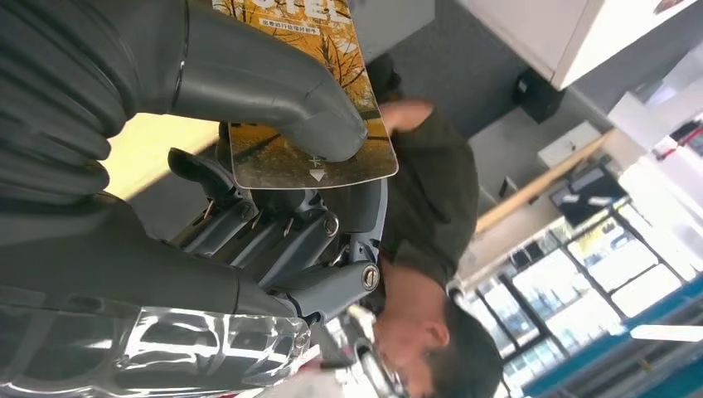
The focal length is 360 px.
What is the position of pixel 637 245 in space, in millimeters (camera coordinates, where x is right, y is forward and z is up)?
(3457, 4256, -510)

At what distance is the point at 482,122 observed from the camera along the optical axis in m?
2.948

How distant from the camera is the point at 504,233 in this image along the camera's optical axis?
2.795m

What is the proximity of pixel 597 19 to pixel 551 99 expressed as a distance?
2.601 metres

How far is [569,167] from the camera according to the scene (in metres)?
2.558

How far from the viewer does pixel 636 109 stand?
3914 mm

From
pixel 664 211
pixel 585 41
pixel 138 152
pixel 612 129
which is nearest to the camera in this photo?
pixel 585 41

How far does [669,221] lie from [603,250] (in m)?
0.743

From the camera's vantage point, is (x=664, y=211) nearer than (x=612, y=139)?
No

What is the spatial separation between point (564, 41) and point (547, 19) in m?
0.032

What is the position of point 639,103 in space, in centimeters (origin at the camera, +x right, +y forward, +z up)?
(319.5, 391.1, 111.1)

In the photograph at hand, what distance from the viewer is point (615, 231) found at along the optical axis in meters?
4.375

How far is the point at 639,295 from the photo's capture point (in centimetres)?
411.7

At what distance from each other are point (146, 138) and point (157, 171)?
72mm

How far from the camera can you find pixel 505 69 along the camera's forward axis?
8.283 ft

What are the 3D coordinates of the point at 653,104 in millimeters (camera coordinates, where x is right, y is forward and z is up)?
(3293, 3844, 1083)

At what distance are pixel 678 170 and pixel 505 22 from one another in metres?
5.220

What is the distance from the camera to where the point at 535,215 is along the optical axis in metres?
2.752

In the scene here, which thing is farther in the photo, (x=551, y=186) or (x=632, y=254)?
(x=632, y=254)

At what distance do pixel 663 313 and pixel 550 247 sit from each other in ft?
4.235

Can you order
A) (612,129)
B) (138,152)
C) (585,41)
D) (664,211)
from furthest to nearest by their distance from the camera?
(664,211)
(612,129)
(138,152)
(585,41)

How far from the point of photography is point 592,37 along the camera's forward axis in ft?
1.227
